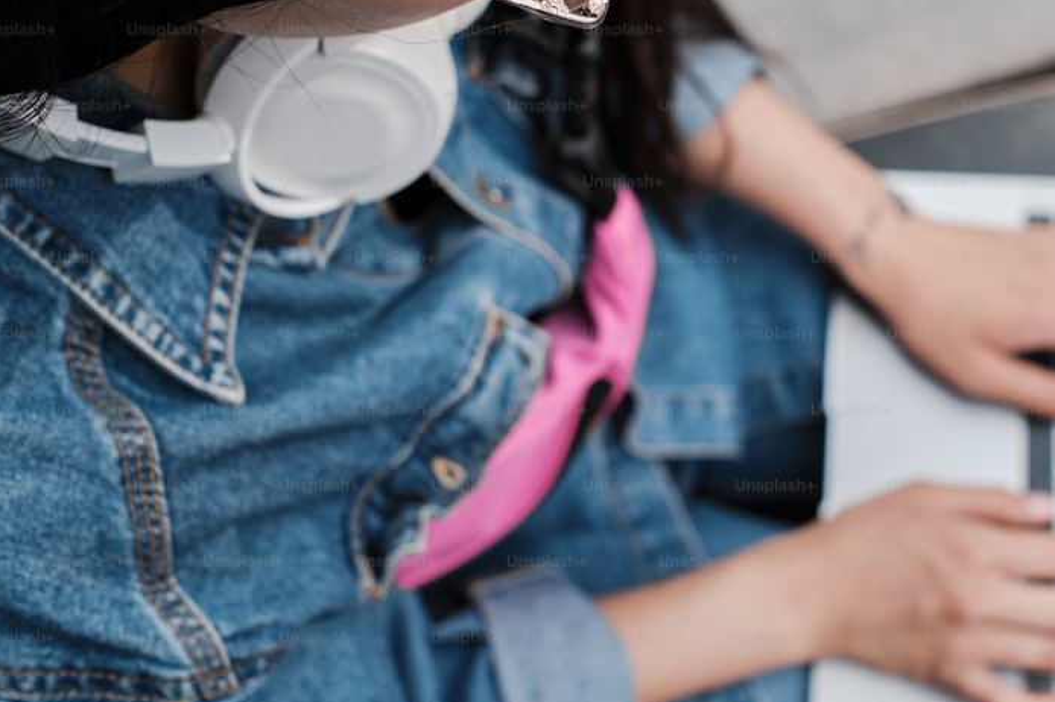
Prompt: How much is the distance from the white headphones at x=291, y=122 to the denim cuff at x=709, y=81?
Response: ~27.2 cm.

Prompt: How far is the white headphones from where the picture was taken?
Response: ~61.9 cm.

Prompt: Checking: how far is the denim cuff at x=709, y=81 from my camera right now?
Response: ~84.2 cm.

